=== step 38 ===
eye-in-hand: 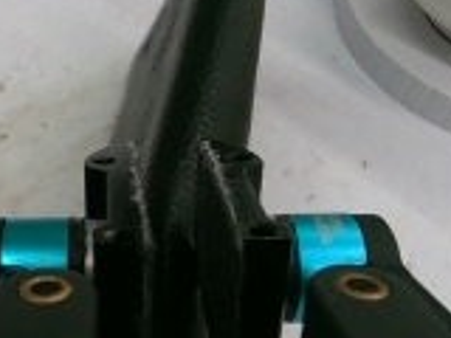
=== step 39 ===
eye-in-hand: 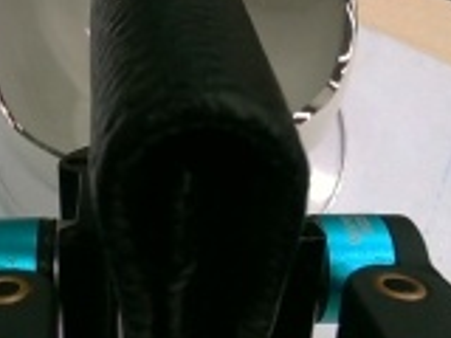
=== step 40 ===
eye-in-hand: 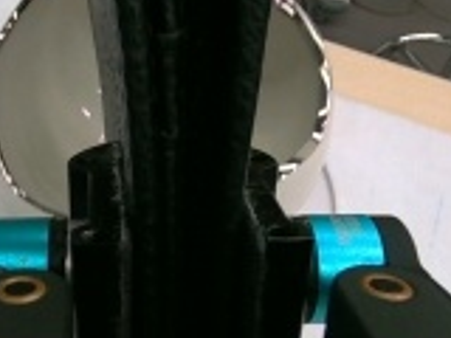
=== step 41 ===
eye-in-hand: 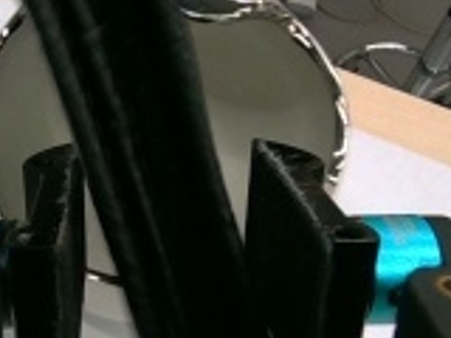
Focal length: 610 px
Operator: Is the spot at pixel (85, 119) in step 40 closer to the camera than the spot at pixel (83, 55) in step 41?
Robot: no
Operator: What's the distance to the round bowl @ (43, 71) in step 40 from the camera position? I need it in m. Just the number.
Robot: 0.248
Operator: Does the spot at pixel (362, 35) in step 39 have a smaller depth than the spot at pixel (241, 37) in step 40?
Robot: no
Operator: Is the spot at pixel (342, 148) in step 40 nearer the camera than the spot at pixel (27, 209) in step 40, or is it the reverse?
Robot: spot at pixel (27, 209) in step 40
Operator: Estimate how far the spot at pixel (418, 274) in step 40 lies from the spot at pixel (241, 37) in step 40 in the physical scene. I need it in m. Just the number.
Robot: 0.038
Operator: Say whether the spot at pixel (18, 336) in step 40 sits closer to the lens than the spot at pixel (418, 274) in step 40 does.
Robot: yes
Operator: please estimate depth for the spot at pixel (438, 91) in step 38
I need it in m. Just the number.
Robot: 0.278
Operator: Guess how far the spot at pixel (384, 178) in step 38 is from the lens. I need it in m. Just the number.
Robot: 0.257
